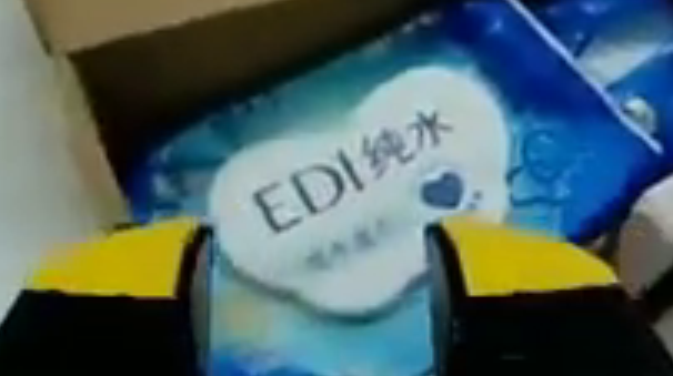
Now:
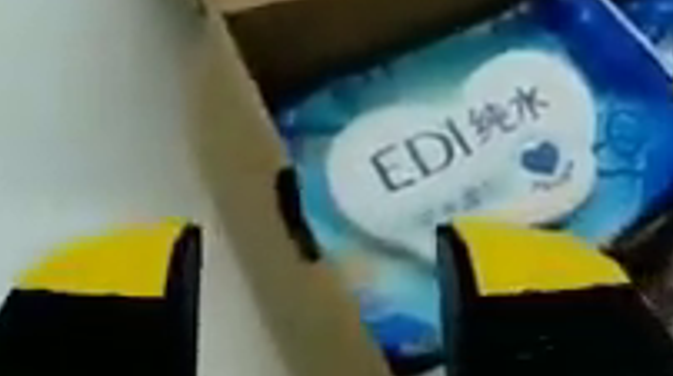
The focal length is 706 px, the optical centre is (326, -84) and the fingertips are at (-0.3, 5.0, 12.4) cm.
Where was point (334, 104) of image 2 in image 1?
[215, 137]
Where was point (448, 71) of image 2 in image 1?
[341, 95]
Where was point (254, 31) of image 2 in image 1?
[110, 68]
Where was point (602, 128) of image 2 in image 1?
[517, 152]
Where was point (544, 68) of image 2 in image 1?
[450, 86]
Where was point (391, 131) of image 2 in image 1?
[276, 166]
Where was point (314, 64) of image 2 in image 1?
[186, 97]
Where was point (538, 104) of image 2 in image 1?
[440, 129]
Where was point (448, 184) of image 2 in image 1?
[337, 223]
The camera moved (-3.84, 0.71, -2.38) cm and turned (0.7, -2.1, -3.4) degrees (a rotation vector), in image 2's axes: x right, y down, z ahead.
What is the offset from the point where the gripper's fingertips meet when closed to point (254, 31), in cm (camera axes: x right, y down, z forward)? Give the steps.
Same point in image 1: (110, 68)
Lens distortion: too large to triangulate
Depth by eye ≈ 23.6 cm
Right of the camera = (x - centre x) * depth / focal length = (254 - 326) * 23.6 / 706 = -2.4 cm
Down from the camera = (y - centre y) * depth / focal length = (31 - (-84)) * 23.6 / 706 = 3.8 cm
Offset = (right, down, depth) - fingertips = (-2.4, 3.8, 23.6) - (-0.3, 5.0, 12.4) = (-2.1, -1.2, 11.2) cm
Between the fingers? no
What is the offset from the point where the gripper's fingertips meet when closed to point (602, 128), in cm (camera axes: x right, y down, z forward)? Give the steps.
Same point in image 1: (517, 152)
Lens distortion: too large to triangulate
Depth by eye ≈ 26.0 cm
Right of the camera ≈ 11.1 cm
Down from the camera ≈ 8.6 cm
Offset = (right, down, depth) - fingertips = (11.1, 8.6, 26.0) - (-0.3, 5.0, 12.4) = (11.4, 3.6, 13.6) cm
Between the fingers? no
